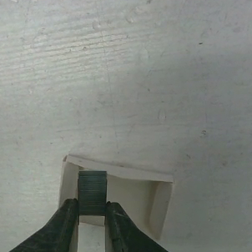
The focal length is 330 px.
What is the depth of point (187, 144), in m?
0.156
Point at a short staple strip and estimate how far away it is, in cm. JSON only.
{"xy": [93, 191], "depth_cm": 14.7}
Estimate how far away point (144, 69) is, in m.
0.149
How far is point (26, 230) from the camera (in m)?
0.177
